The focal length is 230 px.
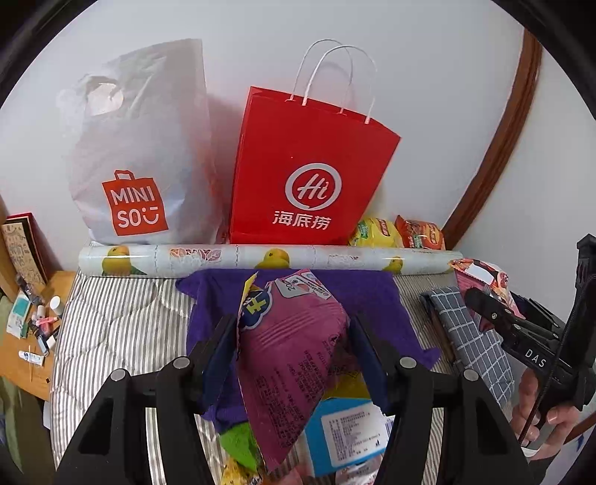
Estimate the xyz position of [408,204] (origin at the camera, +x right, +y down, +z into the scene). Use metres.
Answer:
(0.314, -0.150, 0.565)

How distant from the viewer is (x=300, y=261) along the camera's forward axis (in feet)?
1.183

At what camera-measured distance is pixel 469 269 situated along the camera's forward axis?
0.168 m

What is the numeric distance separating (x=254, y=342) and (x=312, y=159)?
0.865 feet

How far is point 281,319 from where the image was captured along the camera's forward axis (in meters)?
0.099

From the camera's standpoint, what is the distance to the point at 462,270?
0.566 feet

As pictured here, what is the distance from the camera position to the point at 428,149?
17.49 inches

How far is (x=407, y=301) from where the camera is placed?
443mm

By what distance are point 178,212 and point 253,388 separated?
0.263m

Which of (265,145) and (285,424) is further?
(265,145)

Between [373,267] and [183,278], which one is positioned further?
[373,267]

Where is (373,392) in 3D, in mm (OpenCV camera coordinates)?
(29, 49, 71)

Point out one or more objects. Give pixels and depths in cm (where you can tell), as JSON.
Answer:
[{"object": "striped mattress", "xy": [112, 328], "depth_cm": 24.0}, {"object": "patterned roll", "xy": [268, 257], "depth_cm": 34.1}, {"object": "white MINISO bag", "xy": [142, 156], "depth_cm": 19.9}, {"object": "cluttered wooden stand", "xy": [29, 338]}, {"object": "red paper bag", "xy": [309, 171], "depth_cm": 30.5}, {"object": "purple cloth", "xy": [380, 298], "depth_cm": 40.2}]

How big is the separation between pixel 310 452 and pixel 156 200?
0.344 m

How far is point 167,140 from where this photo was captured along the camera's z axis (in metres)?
0.199

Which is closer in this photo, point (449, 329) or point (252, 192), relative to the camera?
point (252, 192)

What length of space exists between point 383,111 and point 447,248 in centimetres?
55.0

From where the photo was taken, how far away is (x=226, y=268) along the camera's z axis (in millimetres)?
328
